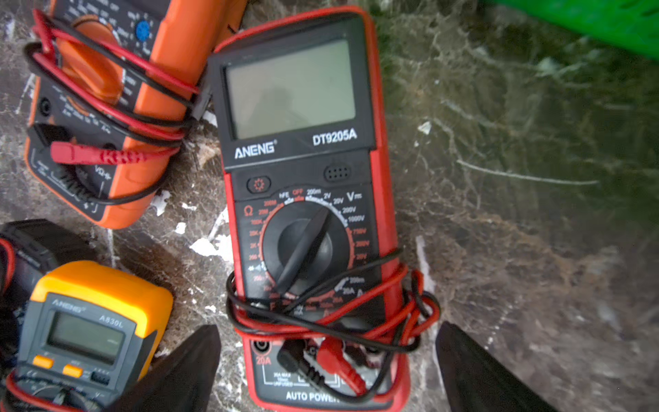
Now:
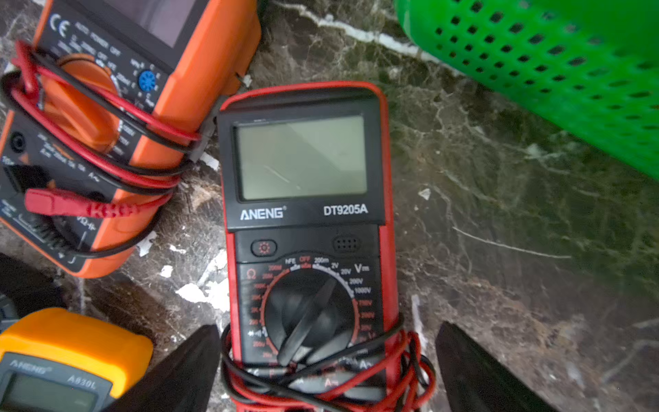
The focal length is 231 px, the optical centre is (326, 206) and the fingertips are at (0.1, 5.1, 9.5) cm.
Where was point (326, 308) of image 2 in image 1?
[320, 238]
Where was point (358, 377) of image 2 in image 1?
[354, 302]
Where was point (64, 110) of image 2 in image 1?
[76, 67]
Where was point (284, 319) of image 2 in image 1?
[280, 252]
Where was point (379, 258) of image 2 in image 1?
[371, 184]
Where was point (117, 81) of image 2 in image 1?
[118, 35]
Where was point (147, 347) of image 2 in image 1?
[167, 297]
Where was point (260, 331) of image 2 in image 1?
[259, 265]
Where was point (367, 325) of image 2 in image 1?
[362, 253]
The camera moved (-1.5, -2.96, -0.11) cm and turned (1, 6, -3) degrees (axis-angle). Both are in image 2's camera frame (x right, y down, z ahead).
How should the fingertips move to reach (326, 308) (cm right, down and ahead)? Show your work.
Match in image 1: (320, 238)
Lens distortion: small
Without the rotation = (320, 238) rotated by (-1, -6, 3) degrees = (294, 241)
Shift in y = 241 - 308 = -67 px
Pixels from centre = 241 - 206 = 35 px
Depth = (focal length * move down - pixels from centre * move ahead) / shift = (231 * (-2.96) - 35 * (-0.11)) / (-67) = (-683.76 - (-3.85)) / (-67) = -679.91 / (-67) = 10.1 cm
Right of the camera ~ 0.0 cm
Down from the camera ~ 4.2 cm
Offset = (right, down, depth) - fingertips = (0.0, 4.2, 10.1) - (0.1, 5.1, 9.5) = (-0.1, -0.9, 0.6) cm
Is that point where the fingertips would close? maybe
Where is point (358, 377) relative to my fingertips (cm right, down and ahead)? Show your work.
Match in image 1: (354, 302)
Lens distortion: small
Without the rotation = (354, 302) rotated by (-1, -6, 3) degrees = (325, 307)
Shift in y = 307 - 377 = -70 px
Pixels from centre = 307 - 206 = 101 px
Depth = (focal length * move down - pixels from centre * move ahead) / shift = (231 * (-2.96) - 101 * (-0.11)) / (-70) = (-683.76 - (-11.11)) / (-70) = -672.65 / (-70) = 9.6 cm
Right of the camera ~ 1.3 cm
Down from the camera ~ 6.6 cm
Offset = (right, down, depth) - fingertips = (1.3, 6.6, 9.6) - (0.1, 5.1, 9.5) = (1.2, 1.5, 0.1) cm
Is that point where the fingertips would close? maybe
